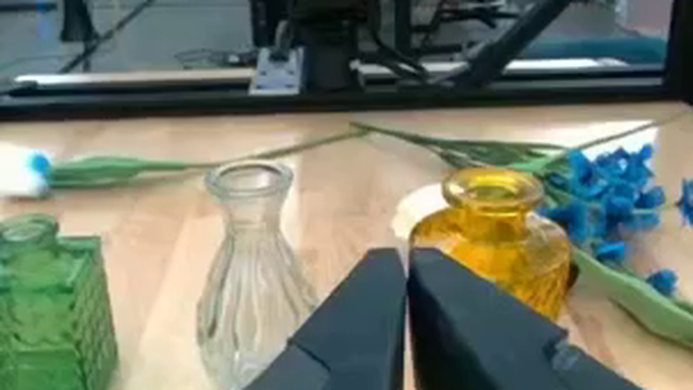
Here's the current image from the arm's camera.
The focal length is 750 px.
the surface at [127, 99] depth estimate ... 74.6 cm
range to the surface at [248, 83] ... 78.5 cm
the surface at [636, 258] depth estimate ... 46.8 cm
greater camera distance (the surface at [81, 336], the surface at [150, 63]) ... The surface at [150, 63]
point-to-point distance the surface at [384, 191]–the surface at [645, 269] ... 19.8 cm
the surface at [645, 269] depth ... 45.2 cm
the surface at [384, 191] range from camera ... 56.9 cm
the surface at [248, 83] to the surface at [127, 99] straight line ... 12.7 cm
